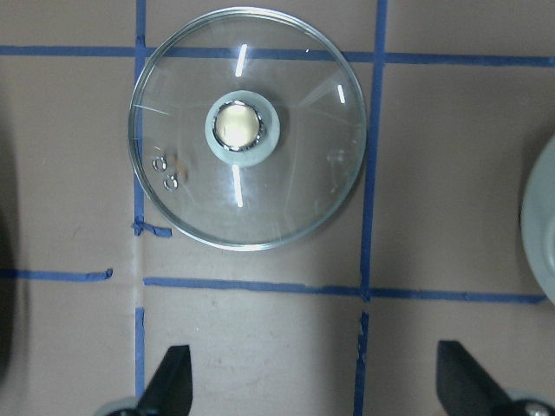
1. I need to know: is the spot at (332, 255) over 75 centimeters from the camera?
Nope
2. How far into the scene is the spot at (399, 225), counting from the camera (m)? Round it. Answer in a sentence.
The distance between the lens and the spot at (399, 225) is 0.41 meters.
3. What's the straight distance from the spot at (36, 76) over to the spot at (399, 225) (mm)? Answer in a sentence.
Between the spot at (36, 76) and the spot at (399, 225), the distance is 403 millimeters.
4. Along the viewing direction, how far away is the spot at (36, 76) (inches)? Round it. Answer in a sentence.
From the lens, the spot at (36, 76) is about 16 inches away.
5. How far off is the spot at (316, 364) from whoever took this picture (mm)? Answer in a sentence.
From the viewpoint of this photo, the spot at (316, 364) is 427 millimeters away.
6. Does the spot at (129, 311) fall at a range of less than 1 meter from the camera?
Yep
